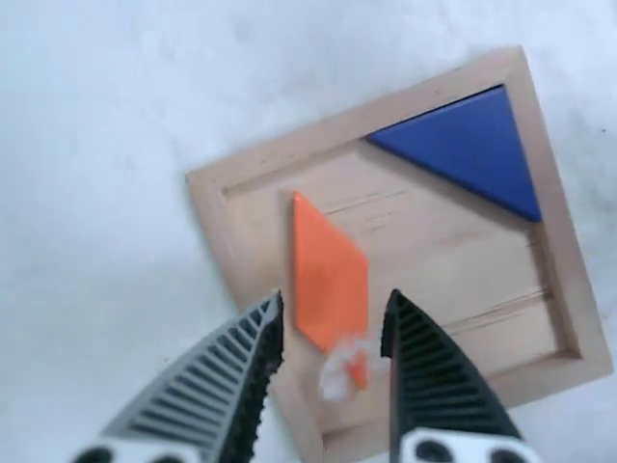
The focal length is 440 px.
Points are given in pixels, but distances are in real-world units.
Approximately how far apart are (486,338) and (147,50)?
0.488 feet

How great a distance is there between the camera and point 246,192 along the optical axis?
0.146 metres

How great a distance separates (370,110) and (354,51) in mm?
18

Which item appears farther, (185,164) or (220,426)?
(185,164)

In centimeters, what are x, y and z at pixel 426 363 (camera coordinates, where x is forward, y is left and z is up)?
(10.1, -2.9, -3.1)

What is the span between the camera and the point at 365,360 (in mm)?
160

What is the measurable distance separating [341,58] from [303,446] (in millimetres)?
138

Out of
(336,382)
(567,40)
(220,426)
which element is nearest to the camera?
(220,426)

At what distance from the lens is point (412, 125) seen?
139 millimetres

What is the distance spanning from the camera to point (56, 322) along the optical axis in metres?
0.157

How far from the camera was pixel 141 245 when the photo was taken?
14.9 centimetres

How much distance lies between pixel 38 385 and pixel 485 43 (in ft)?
0.635

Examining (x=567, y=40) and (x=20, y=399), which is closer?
(x=567, y=40)

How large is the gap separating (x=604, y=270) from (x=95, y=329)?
180mm

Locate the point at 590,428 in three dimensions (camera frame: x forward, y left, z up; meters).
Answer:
(0.166, -0.111, -0.077)

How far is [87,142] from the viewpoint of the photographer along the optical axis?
14.2 cm

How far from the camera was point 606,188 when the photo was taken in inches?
5.69

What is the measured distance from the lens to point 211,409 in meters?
0.087

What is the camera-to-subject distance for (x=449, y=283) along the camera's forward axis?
0.154 m

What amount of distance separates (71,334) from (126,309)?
0.023m

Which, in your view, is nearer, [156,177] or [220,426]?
[220,426]

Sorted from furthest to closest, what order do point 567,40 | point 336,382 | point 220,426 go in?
point 336,382
point 567,40
point 220,426

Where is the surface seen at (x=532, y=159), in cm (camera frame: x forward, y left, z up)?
(14.2, -7.5, 2.1)
